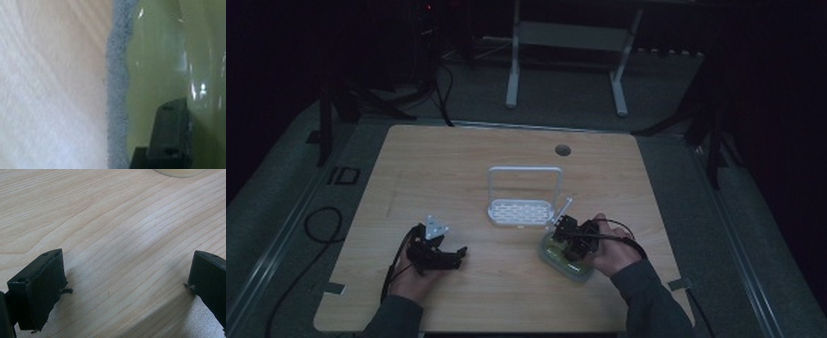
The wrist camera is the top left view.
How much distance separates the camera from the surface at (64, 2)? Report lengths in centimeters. Looks like 16.0 centimeters.
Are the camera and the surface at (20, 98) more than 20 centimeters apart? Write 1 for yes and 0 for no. 0
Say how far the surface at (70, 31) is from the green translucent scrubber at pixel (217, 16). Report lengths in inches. I get 3.2 inches.
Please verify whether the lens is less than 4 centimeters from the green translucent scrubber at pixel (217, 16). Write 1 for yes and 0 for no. 0
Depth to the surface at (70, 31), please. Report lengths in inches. The depth is 6.3 inches.
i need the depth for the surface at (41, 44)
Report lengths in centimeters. Maybe 16.2 centimeters.
